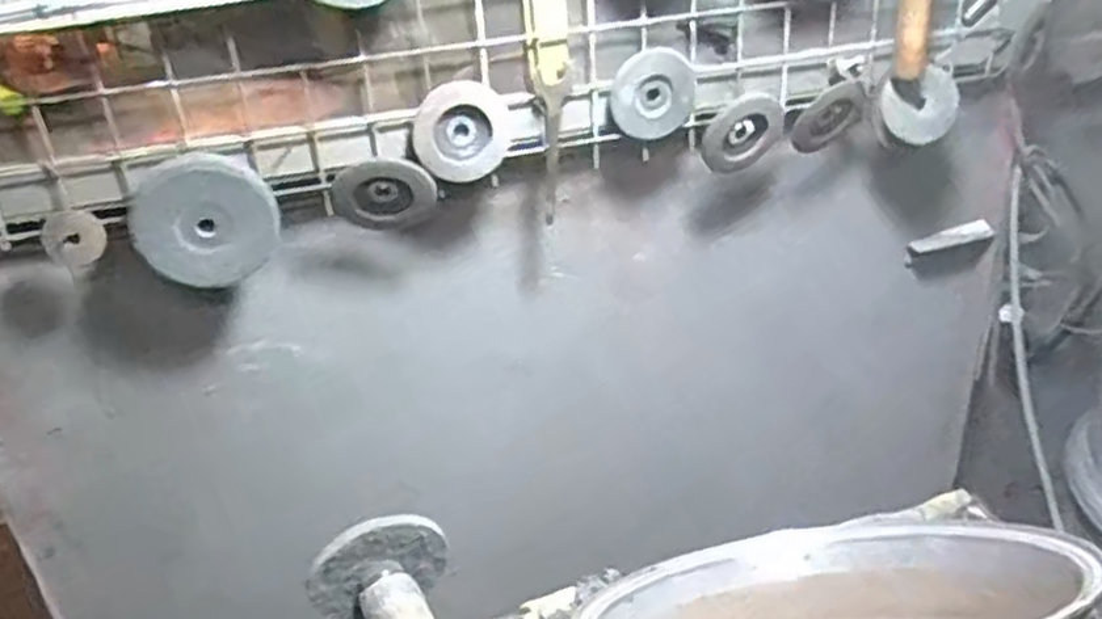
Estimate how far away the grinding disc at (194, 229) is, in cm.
78.4
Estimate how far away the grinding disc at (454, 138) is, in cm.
83.9
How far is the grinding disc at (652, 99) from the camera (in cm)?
87.9
